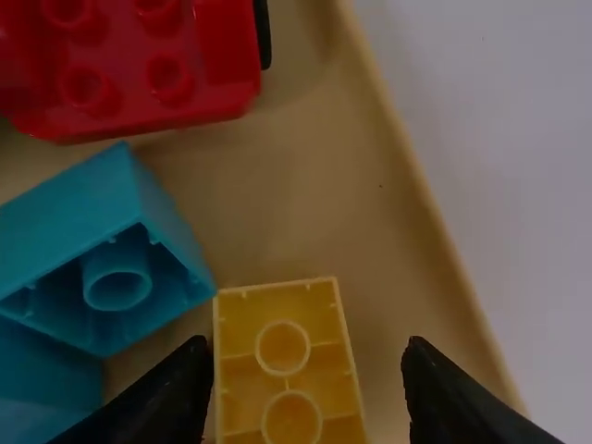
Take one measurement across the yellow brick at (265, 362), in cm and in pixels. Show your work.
True size ≈ 3.2 cm
Edges: (215, 364), (352, 360)
Size in the image = √((352 - 215)² + (364 - 360)²) = 137 px
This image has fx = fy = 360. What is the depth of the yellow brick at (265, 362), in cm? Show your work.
Distance = focal length · true size / size in the image = 360 · 3.2 / 137 = 8.4 cm
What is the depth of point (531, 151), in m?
0.11
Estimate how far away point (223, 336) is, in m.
0.09
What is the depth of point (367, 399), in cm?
10.6
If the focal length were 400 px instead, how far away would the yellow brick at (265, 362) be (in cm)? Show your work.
Distance = focal length · true size / size in the image = 400 · 3.2 / 137 = 9.3 cm
